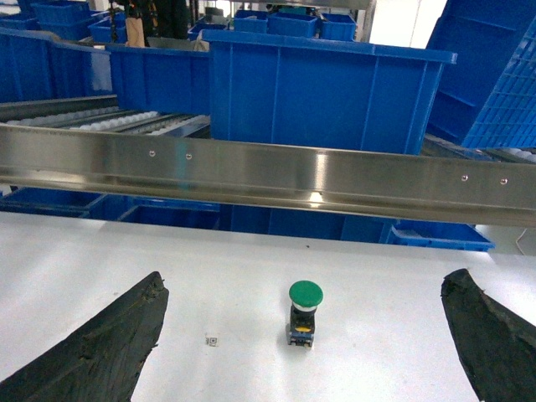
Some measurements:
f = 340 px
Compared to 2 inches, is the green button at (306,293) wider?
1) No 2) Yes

1

